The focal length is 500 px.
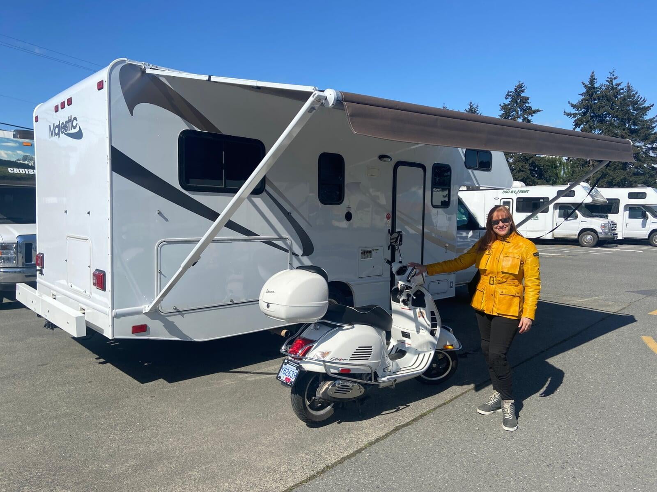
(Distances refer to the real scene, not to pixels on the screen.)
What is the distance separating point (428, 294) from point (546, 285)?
7.44 meters

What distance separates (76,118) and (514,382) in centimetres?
489

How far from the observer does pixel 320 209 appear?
17.8 feet

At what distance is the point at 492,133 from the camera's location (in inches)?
168

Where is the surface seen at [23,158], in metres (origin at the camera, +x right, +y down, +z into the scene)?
(-4.84, -1.39, 7.93)

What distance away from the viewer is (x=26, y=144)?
26.1ft

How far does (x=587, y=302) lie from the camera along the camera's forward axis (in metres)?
9.13

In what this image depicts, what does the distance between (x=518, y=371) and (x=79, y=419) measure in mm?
4196

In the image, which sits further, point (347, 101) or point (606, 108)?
point (606, 108)

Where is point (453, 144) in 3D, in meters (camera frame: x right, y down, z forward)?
(0.97, -0.79, 3.91)

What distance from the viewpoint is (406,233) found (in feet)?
21.1

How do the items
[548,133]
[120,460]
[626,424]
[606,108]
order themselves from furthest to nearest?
[606,108], [548,133], [626,424], [120,460]

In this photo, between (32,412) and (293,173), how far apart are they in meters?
3.14

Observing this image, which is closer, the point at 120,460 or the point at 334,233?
the point at 120,460

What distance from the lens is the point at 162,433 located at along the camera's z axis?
12.5 ft

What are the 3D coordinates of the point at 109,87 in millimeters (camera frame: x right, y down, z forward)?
(-1759, -1280, 4023)

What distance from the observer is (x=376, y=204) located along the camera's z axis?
6012 mm

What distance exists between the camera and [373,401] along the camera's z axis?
4.43 m

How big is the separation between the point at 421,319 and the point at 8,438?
11.2 feet

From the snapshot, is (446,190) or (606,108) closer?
(446,190)

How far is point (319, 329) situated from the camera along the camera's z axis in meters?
4.02

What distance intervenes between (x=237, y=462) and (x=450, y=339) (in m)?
2.27

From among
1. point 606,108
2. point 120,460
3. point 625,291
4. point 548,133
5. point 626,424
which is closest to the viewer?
point 120,460
